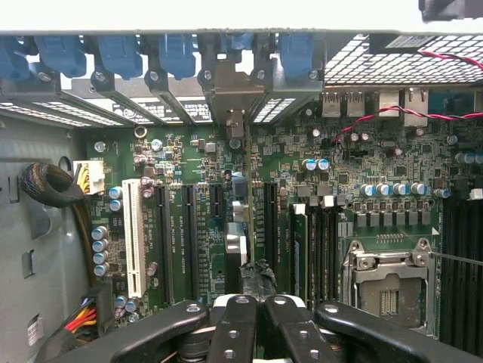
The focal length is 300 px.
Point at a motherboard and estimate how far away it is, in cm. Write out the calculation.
Location: (337, 211)
Edges: (92, 205), (442, 217)
Apparent size = sqrt((442 - 92)^2 + (217 - 205)^2) = 350 px
Physical size ≈ 27.3 cm
Distance from the camera = focal length * physical size / apparent size = 300 * 27.3 / 350 = 23.4 cm
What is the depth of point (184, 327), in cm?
8.7
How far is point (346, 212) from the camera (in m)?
0.232
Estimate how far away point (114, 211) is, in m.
0.222
